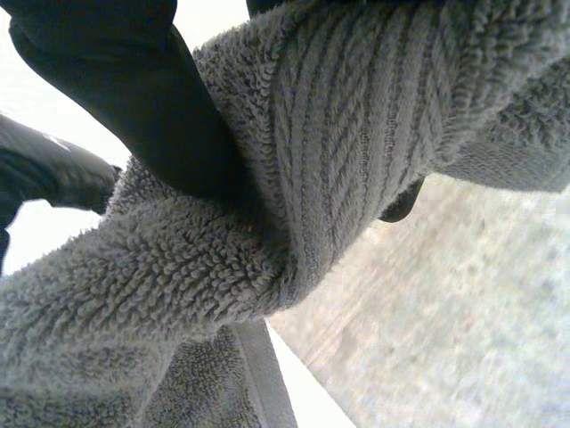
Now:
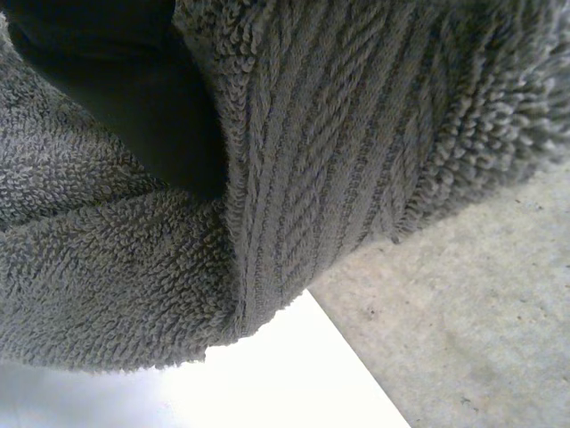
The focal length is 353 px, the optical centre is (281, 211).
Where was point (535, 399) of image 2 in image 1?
out of view
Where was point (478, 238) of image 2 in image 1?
[519, 342]
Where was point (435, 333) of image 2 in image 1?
out of view
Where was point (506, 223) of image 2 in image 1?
[546, 324]
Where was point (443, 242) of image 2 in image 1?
[480, 348]
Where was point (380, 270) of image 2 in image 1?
[416, 383]
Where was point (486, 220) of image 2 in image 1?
[523, 322]
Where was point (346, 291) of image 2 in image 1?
[382, 408]
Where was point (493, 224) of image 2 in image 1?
[532, 326]
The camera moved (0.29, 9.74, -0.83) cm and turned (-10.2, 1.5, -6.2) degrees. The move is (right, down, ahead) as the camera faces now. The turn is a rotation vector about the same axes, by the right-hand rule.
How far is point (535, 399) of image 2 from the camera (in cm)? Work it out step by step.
Match in image 1: out of view, so can't triangulate
Depth by eye ≈ 53.9 cm
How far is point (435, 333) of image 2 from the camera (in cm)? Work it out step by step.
Match in image 1: out of view, so can't triangulate
Depth by eye ≈ 61.1 cm
